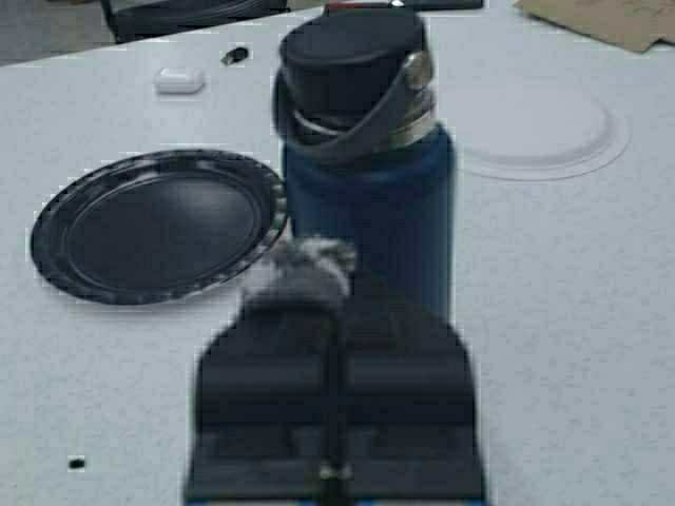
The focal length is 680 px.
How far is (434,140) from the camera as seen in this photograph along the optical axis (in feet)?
0.999

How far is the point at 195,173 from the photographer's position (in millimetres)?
626

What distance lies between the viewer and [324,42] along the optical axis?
11.04 inches

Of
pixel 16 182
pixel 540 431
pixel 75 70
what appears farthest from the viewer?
pixel 75 70

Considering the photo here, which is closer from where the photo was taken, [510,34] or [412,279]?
[412,279]

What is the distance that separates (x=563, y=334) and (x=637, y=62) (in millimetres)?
450

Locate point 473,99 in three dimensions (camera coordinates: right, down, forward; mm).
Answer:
(113, -145, 713)

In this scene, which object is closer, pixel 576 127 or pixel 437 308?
pixel 437 308

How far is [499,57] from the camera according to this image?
31.43 inches

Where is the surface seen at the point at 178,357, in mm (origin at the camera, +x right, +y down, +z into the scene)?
(-126, 82, 459)

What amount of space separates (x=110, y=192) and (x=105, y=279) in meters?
0.117

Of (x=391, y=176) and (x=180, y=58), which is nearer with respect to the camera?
(x=391, y=176)

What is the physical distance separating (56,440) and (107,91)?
482mm

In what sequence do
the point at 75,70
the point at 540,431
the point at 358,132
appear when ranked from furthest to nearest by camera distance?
the point at 75,70 > the point at 540,431 > the point at 358,132

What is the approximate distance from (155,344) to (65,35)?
113.09 inches

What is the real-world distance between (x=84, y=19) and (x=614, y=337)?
3.155 m

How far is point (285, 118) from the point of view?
297mm

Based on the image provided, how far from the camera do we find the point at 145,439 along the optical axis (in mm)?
409

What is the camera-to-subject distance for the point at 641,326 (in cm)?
46.3

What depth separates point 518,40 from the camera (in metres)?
0.833

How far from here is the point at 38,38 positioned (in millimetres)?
2905

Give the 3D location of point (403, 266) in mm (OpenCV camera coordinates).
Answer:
(17, 13, 306)

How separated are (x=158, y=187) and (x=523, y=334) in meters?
0.349
